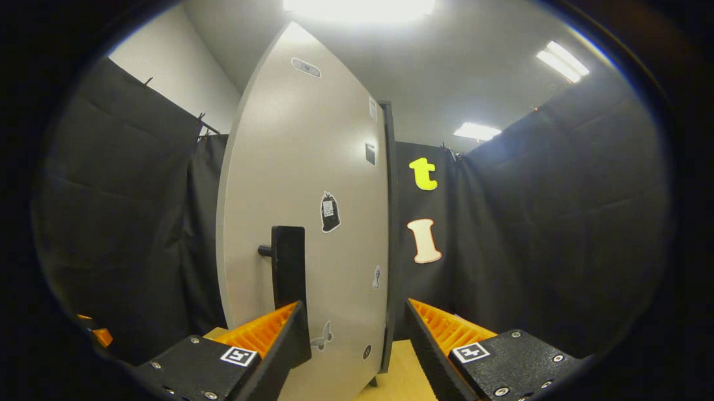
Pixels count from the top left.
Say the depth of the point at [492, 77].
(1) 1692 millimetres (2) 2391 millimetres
(1) 1692 millimetres
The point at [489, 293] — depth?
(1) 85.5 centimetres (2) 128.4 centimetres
(1) 85.5 centimetres
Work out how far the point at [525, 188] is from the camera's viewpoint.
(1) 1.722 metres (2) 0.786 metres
(2) 0.786 metres
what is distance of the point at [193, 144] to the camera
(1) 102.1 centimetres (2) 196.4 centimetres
(1) 102.1 centimetres
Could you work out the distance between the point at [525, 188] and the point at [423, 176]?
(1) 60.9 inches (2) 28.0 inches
(2) 28.0 inches
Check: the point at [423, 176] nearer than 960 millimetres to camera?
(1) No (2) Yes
(1) No
